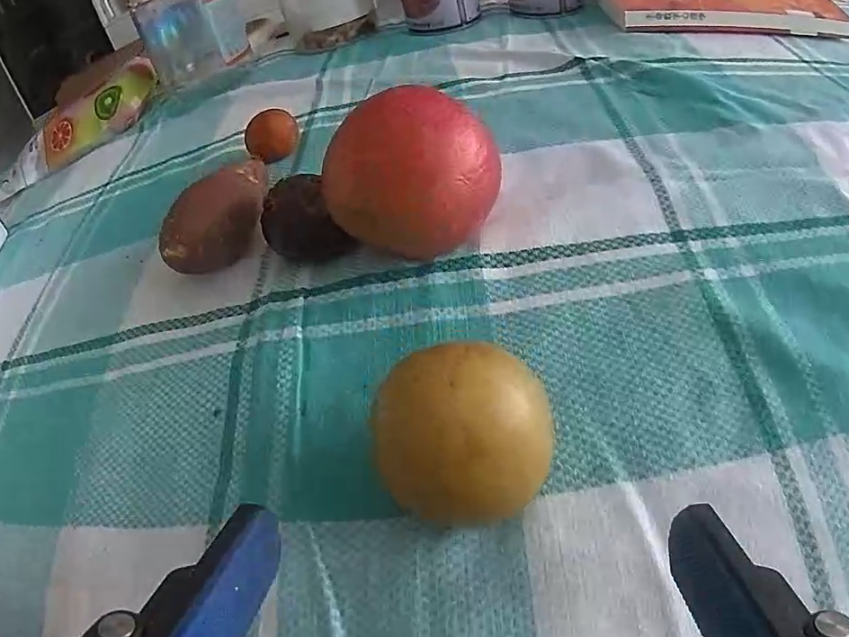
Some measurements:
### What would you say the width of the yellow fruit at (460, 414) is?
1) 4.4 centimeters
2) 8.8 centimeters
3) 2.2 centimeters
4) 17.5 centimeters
1) 4.4 centimeters

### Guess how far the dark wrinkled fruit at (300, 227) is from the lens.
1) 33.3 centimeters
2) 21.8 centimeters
2) 21.8 centimeters

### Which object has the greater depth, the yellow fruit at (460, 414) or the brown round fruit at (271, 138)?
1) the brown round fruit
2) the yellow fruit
1) the brown round fruit

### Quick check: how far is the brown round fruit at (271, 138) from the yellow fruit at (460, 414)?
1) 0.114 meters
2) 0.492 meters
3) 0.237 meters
3) 0.237 meters

